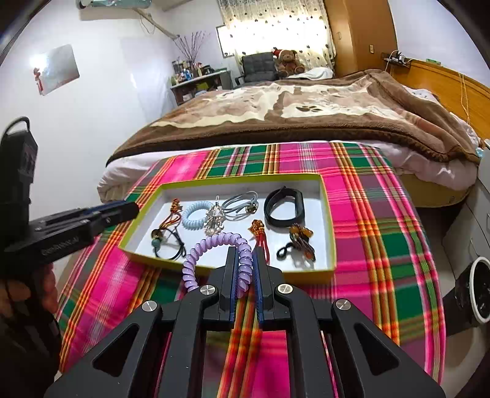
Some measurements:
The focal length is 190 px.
Is the black wristband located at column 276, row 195 too wide to go between the gripper's fingers at their full opening of 2.2 centimeters?
1: Yes
2: No
1
Looking at the picture, would you say the black wristband is left or right of the tray located at column 160, row 199?
1: right
2: left
1
